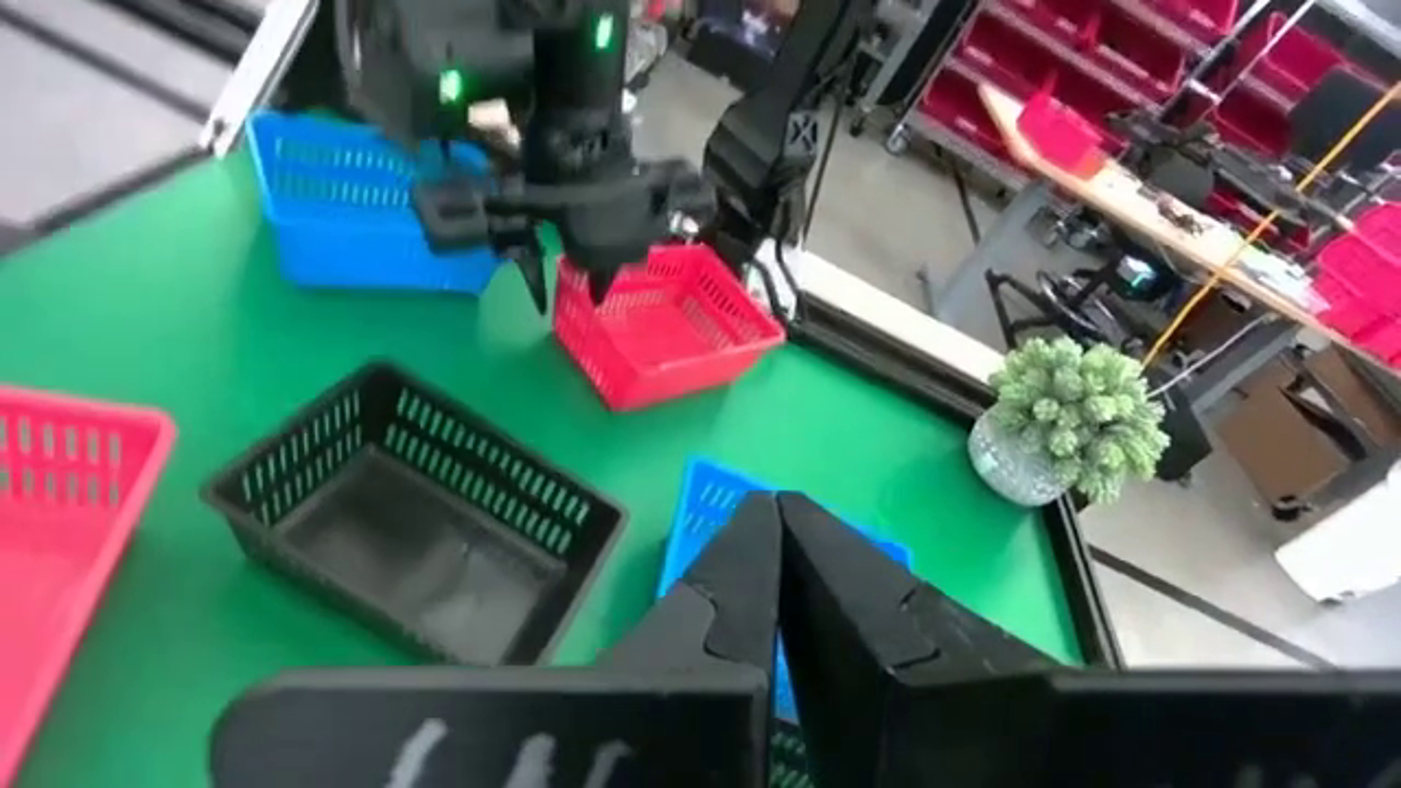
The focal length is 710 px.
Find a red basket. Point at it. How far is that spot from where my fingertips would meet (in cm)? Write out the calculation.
Where the fingertips would meet: pixel (772, 522), depth ≈ 10.9 cm
Red basket: pixel (679, 331), depth ≈ 57.3 cm
Ahead = object depth - fingertip depth = 57.3 - 10.9 = 46.4 cm
Right of the fingertips ≈ -3.0 cm
Down from the fingertips ≈ -7.5 cm
Straight-line distance = √(ahead² + right² + down²) = √(46.4² + (-3.0)² + (-7.5)²) = 47.1 cm
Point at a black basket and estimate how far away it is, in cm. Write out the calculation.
Location: (386, 502)
Opposite edges: (354, 612), (468, 413)
Apparent span = √((468 - 354)² + (612 - 413)²) = 229 px
Real span ≈ 10.6 cm
Depth = focal length × real span / apparent span = 710 × 10.6 / 229 = 32.9 cm
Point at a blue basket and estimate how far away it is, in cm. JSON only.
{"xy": [338, 174], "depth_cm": 48.2}
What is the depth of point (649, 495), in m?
0.44
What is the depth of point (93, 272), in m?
0.38
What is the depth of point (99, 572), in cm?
23.5
